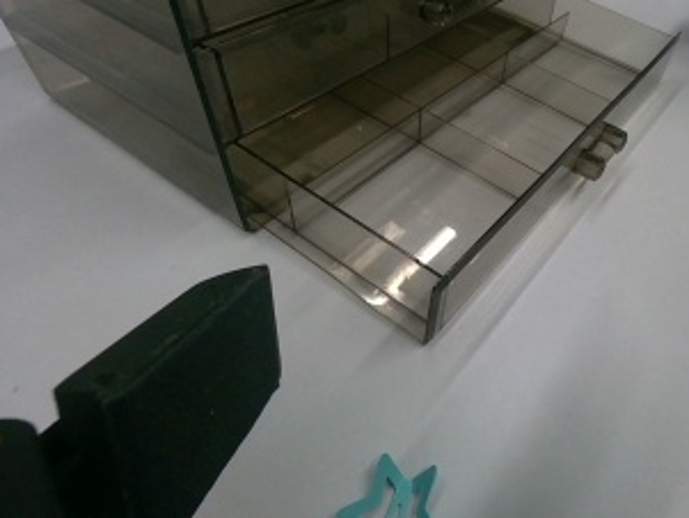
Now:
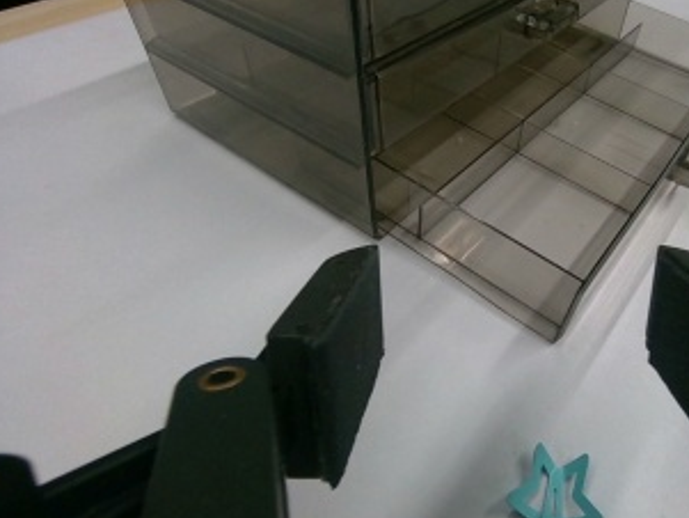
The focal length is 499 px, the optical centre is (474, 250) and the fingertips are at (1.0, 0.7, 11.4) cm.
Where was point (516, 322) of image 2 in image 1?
[388, 321]
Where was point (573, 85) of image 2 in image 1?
[486, 73]
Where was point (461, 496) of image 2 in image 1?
[289, 510]
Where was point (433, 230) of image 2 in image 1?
[309, 223]
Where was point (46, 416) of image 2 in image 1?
out of view
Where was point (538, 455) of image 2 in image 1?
[382, 466]
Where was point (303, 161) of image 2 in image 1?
[175, 150]
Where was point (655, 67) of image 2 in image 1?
[584, 58]
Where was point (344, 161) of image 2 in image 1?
[199, 147]
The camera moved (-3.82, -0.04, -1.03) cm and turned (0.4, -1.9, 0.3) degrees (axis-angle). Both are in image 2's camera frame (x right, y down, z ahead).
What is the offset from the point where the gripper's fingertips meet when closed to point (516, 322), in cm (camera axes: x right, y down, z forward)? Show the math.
Match in image 1: (388, 321)
Lens distortion: small
Corrected for the turn = (388, 321) rotated by (-0.4, 1.9, -0.3) degrees = (405, 325)
Shift in x = 405 - 516 = -111 px
Pixels from centre = 405 - 474 = -69 px
Depth = (focal length * move right - pixels from centre * move ahead) / shift = (499 * (-3.82) - (-69) * (-1.03)) / (-111) = (-1906.18 - 71.07) / (-111) = -1977.25 / (-111) = 17.8 cm
Right of the camera = (x - centre x) * depth / focal length = (516 - 474) * 17.8 / 499 = 1.5 cm
Down from the camera = (y - centre y) * depth / focal length = (322 - 250) * 17.8 / 499 = 2.6 cm
From the fingertips = (right, down, depth) - fingertips = (1.5, 2.6, 17.8) - (1.0, 0.7, 11.4) = (0.5, 1.9, 6.4) cm
Between the fingers? no
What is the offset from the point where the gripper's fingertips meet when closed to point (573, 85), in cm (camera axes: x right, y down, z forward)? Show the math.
Match in image 1: (486, 73)
Lens distortion: small
Corrected for the turn = (486, 73) rotated by (-0.4, 1.9, -0.3) degrees = (502, 77)
Shift in x = 502 - 573 = -71 px
Pixels from centre = 502 - 474 = 28 px
Depth = (focal length * move right - pixels from centre * move ahead) / shift = (499 * (-3.82) - 28 * (-1.03)) / (-71) = (-1906.18 - (-28.84)) / (-71) = -1877.34 / (-71) = 26.4 cm
Right of the camera = (x - centre x) * depth / focal length = (573 - 474) * 26.4 / 499 = 5.2 cm
Down from the camera = (y - centre y) * depth / focal length = (85 - 250) * 26.4 / 499 = -8.7 cm
From the fingertips = (right, down, depth) - fingertips = (5.2, -8.7, 26.4) - (1.0, 0.7, 11.4) = (4.2, -9.4, 15.0) cm
Between the fingers? no
